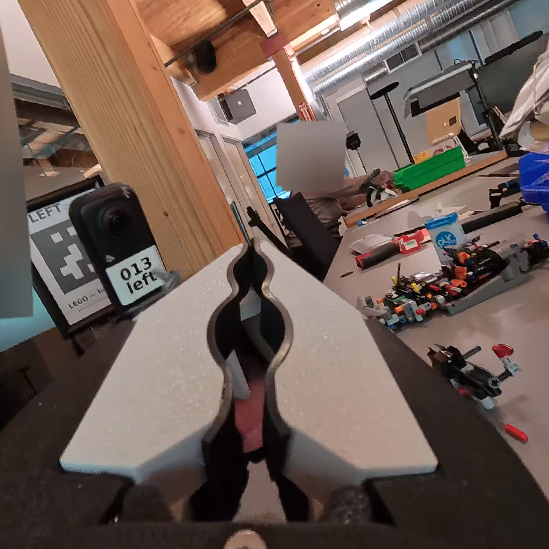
**Question:** Estimate how far from the lens the surface at (76, 539) is.
**Answer:** 0.048 m

**Question:** Estimate how far from the lens the surface at (540, 473) is.
**Answer:** 0.229 m

**Question:** Estimate how far from the lens the surface at (252, 284) is.
**Answer:** 0.131 m

